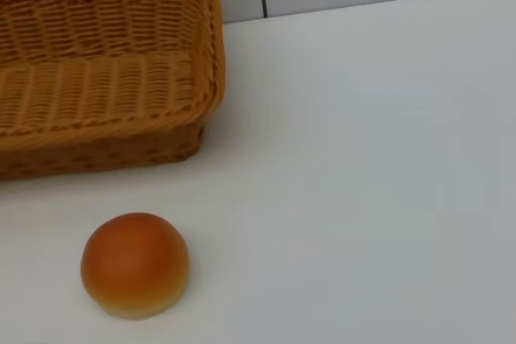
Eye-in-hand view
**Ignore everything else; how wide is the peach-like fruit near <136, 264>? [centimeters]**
about 6.6 cm

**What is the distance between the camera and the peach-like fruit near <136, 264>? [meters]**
about 0.422 m

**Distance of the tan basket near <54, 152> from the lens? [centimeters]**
about 50.7 cm

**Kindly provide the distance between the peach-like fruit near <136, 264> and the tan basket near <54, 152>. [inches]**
about 5.3 in

